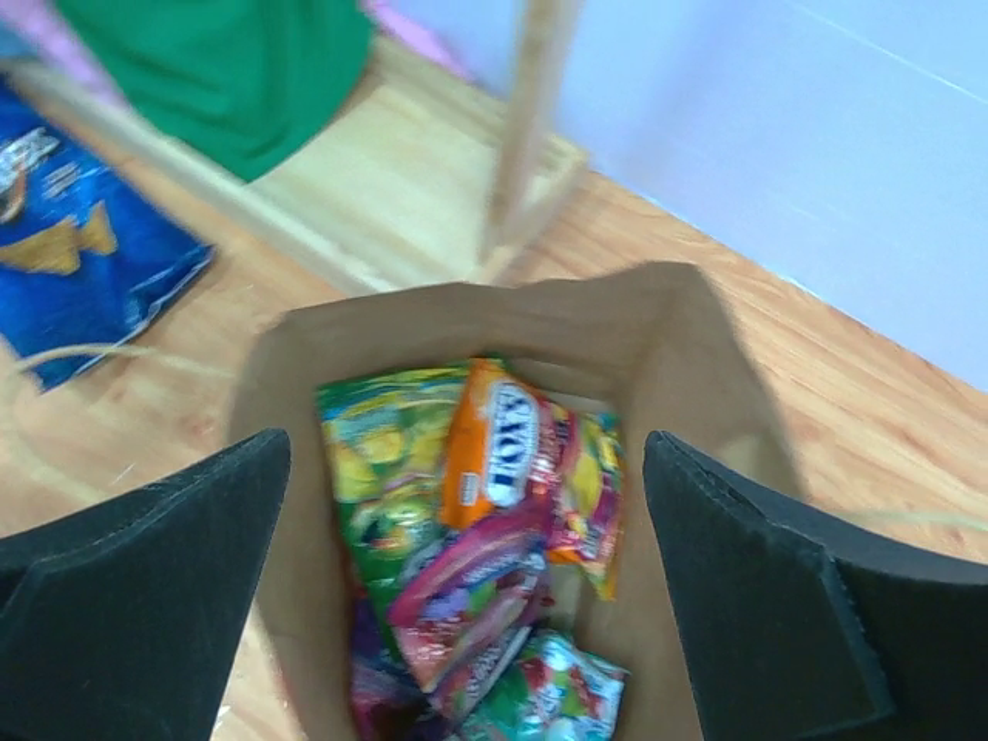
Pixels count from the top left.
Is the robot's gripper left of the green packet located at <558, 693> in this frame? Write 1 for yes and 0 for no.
1

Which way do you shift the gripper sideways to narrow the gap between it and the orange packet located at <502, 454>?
right

